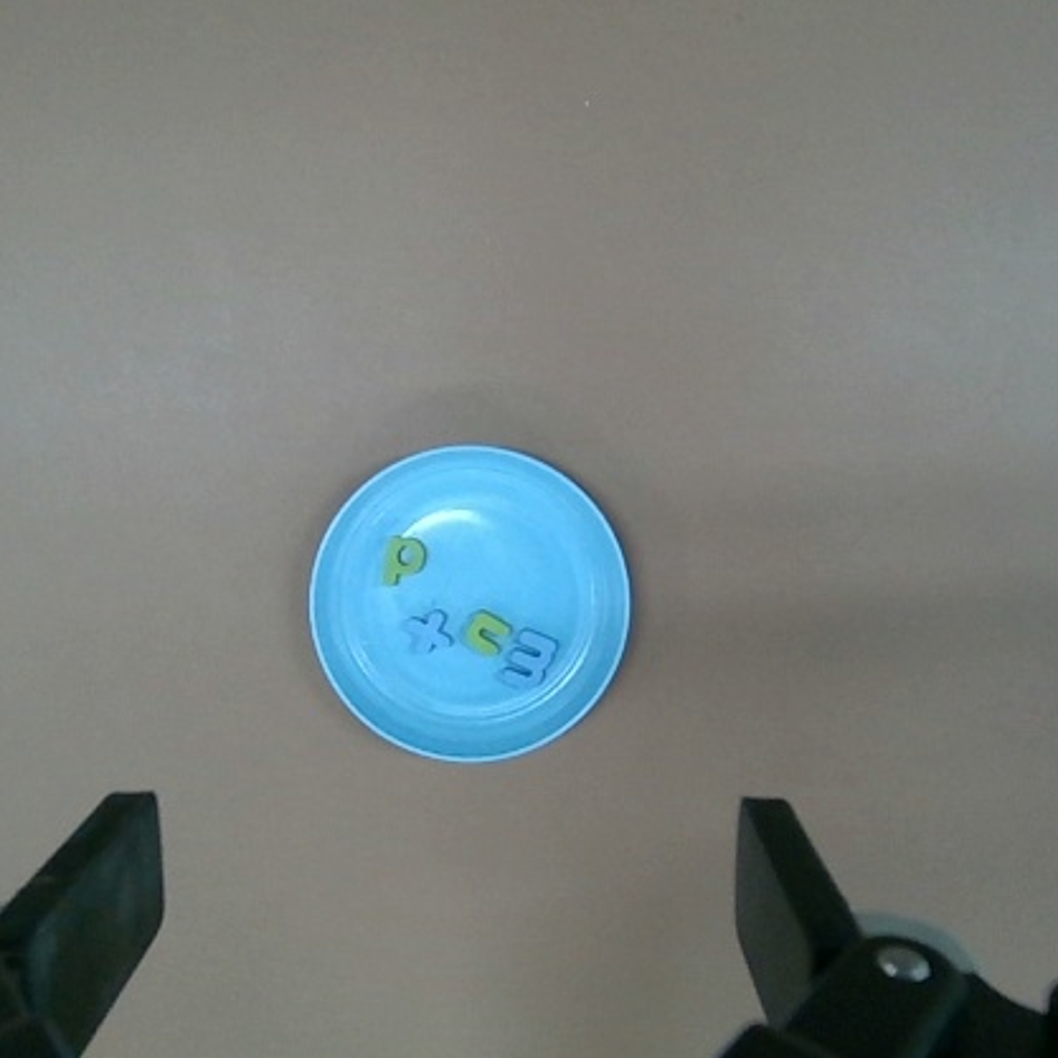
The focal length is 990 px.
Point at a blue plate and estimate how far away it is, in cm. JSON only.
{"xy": [569, 539], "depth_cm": 62.8}
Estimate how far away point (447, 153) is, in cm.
62.2
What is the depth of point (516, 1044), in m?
0.654
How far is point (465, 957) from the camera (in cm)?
65.0
